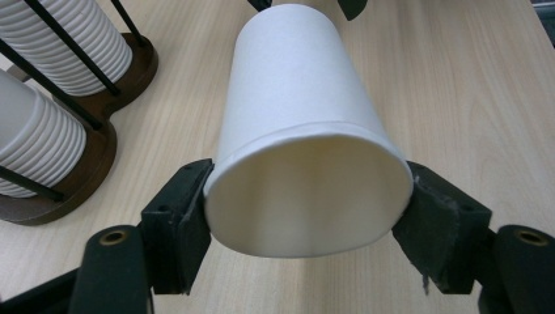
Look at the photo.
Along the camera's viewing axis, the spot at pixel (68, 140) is twenty-one centimetres out.
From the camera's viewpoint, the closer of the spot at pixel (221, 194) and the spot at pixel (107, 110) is the spot at pixel (221, 194).
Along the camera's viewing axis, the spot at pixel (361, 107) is eight centimetres out.
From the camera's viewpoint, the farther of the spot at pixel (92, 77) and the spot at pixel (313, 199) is the spot at pixel (92, 77).
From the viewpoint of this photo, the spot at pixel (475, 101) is twenty centimetres away.
